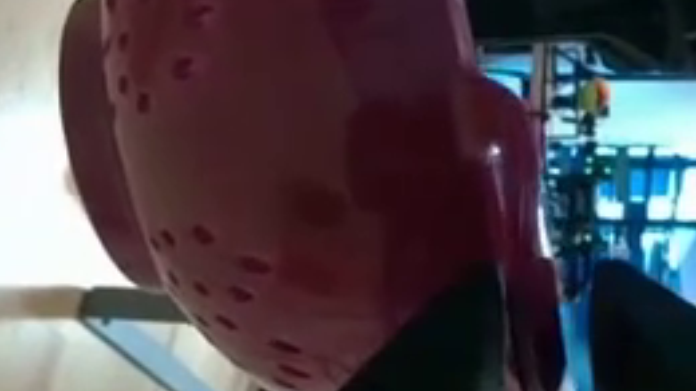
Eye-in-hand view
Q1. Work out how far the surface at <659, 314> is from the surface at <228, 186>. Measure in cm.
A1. approx 6.3 cm

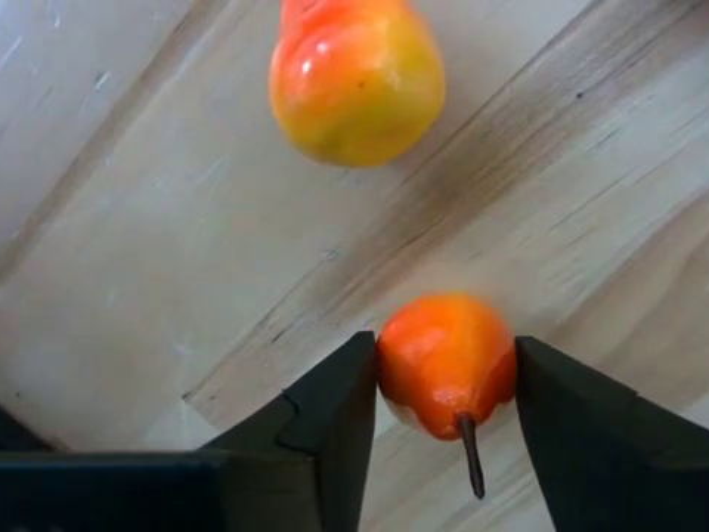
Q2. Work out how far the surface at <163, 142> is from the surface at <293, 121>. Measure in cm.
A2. approx 4.5 cm

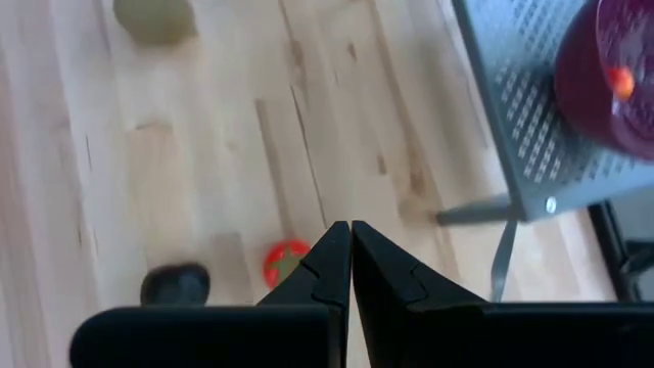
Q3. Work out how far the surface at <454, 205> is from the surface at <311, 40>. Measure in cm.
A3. approx 25.9 cm

